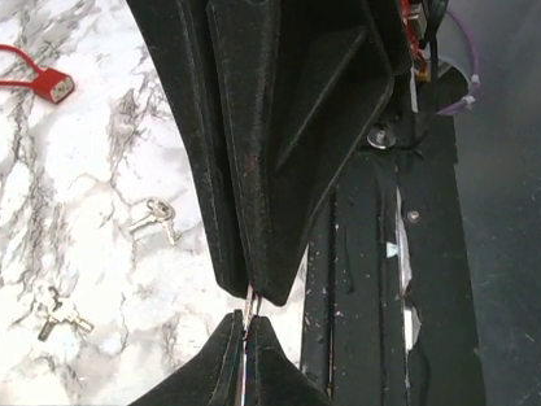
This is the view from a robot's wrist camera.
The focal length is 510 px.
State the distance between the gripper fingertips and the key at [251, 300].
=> 11mm
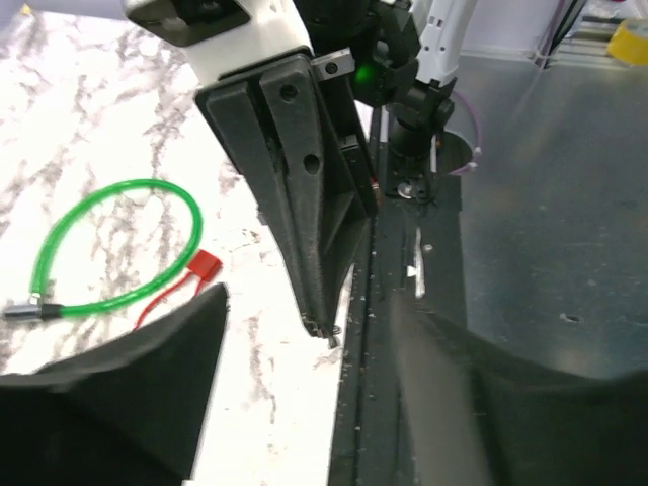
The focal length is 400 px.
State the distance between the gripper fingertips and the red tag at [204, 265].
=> 383mm
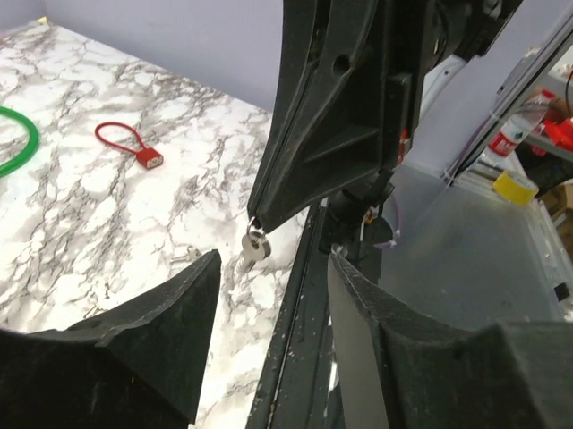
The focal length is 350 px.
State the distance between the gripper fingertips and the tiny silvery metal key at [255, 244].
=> 25mm
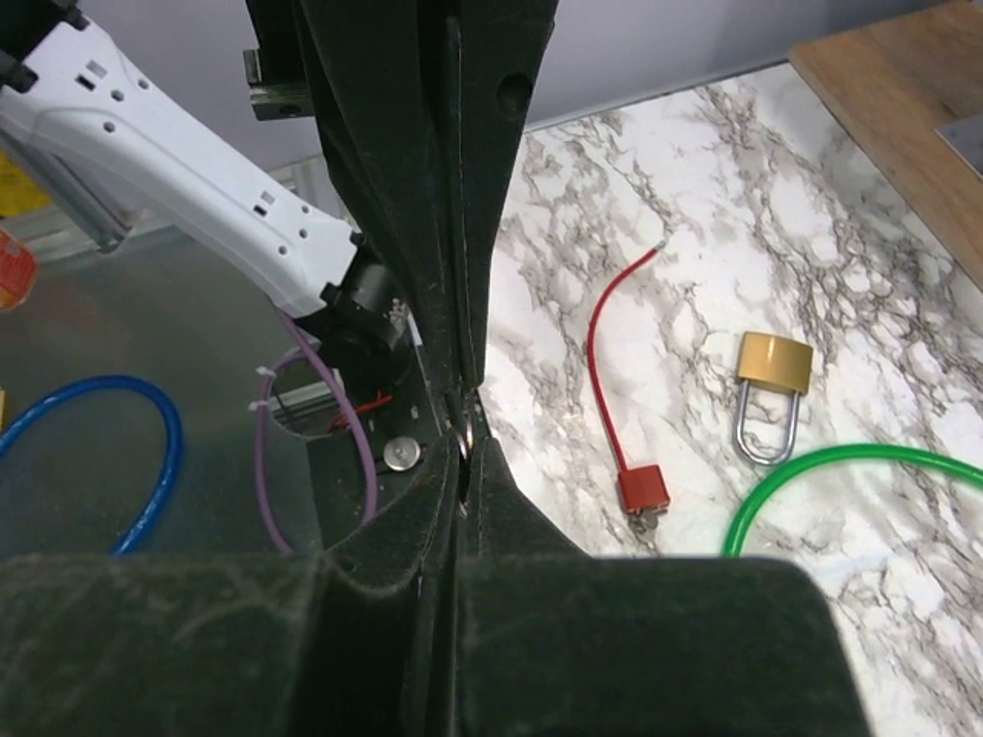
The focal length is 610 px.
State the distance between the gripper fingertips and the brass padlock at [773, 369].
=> 419mm
